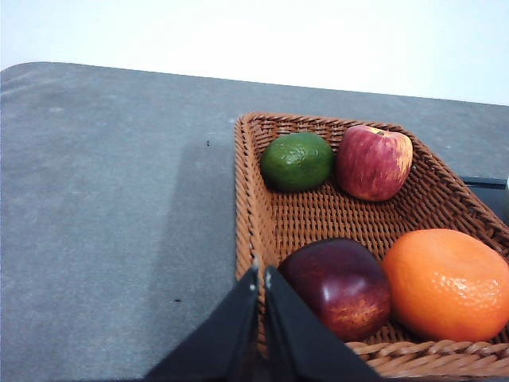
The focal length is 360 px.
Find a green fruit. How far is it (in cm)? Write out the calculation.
Position in the image: (297, 161)
Opposite edges: (261, 167), (334, 156)
Apparent size = sqrt((334 - 261)^2 + (167 - 156)^2) = 74 px
Physical size ≈ 7.4 cm
Distance = focal length * physical size / apparent size = 360 * 7.4 / 74 = 36.0 cm
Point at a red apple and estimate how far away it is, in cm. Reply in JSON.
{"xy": [374, 161], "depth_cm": 33.0}
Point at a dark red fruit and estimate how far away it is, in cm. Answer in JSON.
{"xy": [342, 286], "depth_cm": 19.2}
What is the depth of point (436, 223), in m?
0.312
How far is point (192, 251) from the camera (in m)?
0.296
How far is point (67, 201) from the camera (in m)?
0.333
